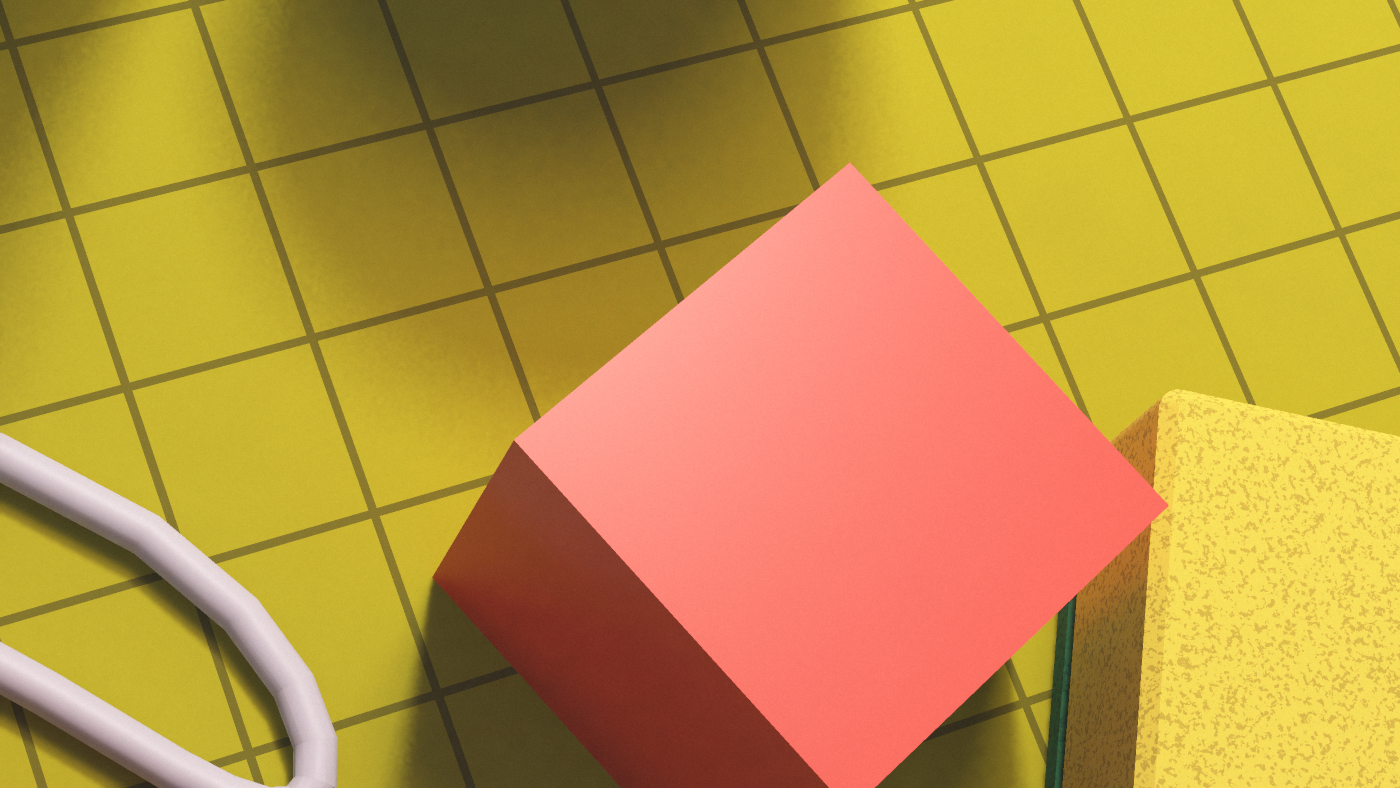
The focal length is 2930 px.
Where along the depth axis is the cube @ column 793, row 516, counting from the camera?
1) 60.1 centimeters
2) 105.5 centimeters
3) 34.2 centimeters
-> 3
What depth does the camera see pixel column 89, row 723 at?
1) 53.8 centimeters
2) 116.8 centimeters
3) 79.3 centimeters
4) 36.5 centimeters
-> 4
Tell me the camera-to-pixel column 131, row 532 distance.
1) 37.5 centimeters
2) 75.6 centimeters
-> 1
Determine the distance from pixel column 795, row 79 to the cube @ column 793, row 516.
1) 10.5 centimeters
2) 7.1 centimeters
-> 1
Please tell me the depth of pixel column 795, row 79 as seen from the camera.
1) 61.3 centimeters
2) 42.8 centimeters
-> 2
